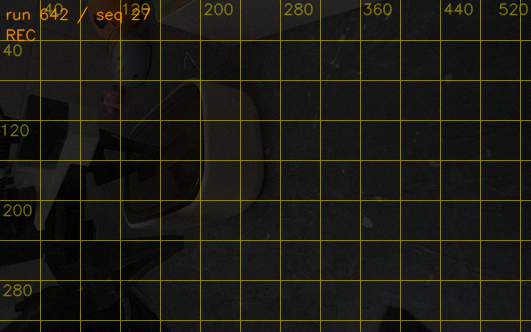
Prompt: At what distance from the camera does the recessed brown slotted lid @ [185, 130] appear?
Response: 30 cm or so.

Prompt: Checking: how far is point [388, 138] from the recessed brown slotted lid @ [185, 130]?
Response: Best guess: 17 cm.

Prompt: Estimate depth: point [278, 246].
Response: That's 30 cm.

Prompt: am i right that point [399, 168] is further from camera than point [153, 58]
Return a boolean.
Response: False

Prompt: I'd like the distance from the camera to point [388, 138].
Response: Point [388, 138] sits about 23 cm away.

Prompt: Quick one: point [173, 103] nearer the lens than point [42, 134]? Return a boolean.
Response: False

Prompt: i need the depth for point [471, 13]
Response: Depth: 20 cm.

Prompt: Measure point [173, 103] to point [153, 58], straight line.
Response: 27 cm or so.

